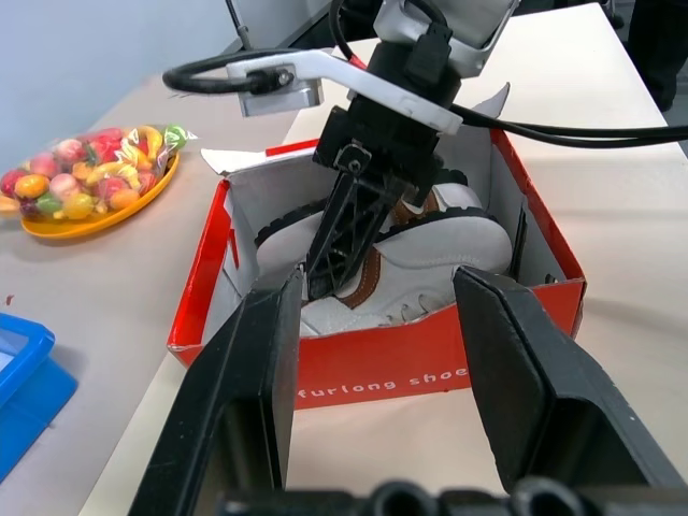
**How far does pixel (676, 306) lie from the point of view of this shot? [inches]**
9.3

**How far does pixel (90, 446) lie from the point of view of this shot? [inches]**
10.4

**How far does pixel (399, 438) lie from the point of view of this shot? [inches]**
8.6

